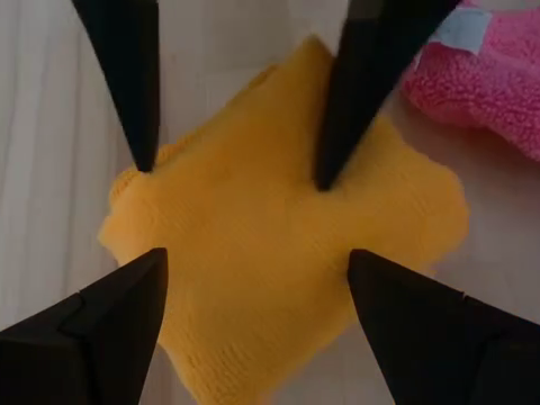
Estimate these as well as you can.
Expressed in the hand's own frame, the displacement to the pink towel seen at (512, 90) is 89 mm right, 50 mm up and 38 mm forward.
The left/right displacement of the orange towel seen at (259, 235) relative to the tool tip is 2 mm left.
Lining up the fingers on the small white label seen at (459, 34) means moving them 76 mm right and 70 mm up.
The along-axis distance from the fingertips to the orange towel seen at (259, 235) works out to 8 mm.
